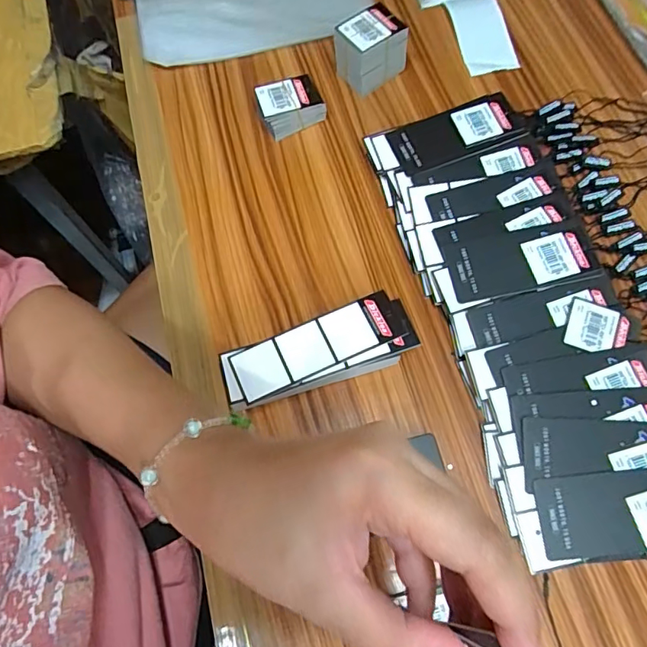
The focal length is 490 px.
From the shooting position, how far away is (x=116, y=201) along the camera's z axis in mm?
647

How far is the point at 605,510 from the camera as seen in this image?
31.3 centimetres

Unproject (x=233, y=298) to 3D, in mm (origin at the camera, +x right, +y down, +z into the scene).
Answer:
(-70, -19, 385)

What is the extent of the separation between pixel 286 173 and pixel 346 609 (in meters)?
0.353

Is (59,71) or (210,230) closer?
(210,230)

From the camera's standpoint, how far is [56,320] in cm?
27.7

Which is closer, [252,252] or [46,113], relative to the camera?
[252,252]

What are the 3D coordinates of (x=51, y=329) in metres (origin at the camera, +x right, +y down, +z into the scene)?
(-0.150, 0.003, 0.272)

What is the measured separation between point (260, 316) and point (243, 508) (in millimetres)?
222

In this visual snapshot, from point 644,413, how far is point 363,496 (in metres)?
0.269

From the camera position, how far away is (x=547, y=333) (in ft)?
1.152

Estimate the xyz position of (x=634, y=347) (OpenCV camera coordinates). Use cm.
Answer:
(21.7, 1.7, 34.5)

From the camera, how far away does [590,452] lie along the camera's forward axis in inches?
12.68

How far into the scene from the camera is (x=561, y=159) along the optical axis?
425mm

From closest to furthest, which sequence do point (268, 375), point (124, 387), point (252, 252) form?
1. point (124, 387)
2. point (268, 375)
3. point (252, 252)

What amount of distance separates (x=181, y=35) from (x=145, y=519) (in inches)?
17.42

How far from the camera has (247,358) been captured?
34.0 cm

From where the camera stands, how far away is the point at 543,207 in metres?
0.385

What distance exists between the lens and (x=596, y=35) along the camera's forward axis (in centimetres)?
49.7

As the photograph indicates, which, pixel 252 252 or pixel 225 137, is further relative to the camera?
pixel 225 137

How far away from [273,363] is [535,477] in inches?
7.39

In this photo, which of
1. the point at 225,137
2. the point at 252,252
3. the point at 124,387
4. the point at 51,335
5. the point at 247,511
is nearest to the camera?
the point at 247,511

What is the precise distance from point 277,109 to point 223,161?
0.064m
